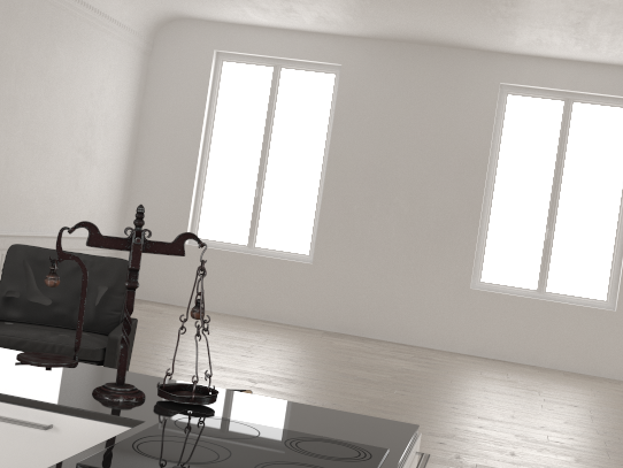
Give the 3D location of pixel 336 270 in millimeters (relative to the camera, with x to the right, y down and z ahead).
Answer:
(320, 474, 13168)

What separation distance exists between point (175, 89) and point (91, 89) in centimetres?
177

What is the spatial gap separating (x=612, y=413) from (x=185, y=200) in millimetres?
6375

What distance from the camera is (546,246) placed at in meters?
12.8

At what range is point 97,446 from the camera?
6.66ft

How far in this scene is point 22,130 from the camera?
34.7ft

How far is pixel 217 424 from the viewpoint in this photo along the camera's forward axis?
93.0 inches

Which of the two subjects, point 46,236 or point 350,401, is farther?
point 46,236

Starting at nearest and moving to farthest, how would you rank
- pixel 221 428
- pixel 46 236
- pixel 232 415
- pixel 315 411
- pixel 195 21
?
pixel 221 428 → pixel 232 415 → pixel 315 411 → pixel 46 236 → pixel 195 21

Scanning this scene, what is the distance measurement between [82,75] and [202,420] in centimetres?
995

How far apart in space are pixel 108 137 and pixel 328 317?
11.9ft

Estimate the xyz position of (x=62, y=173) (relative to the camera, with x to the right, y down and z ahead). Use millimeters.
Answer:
(-2861, -702, 11657)

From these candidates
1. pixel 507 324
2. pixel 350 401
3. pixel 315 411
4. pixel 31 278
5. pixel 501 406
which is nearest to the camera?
pixel 315 411

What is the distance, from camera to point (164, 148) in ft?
44.8

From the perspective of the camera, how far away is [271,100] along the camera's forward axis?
13514 millimetres

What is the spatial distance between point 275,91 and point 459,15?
3.29 meters

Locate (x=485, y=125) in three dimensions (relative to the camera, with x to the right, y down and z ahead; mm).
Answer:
(2200, -1367, 12819)

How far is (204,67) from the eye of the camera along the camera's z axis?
1355 cm

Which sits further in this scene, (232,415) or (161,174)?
(161,174)

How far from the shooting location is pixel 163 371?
8246 millimetres

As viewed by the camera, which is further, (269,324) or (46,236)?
(269,324)

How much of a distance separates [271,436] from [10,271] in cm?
454

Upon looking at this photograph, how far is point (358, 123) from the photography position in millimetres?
13136
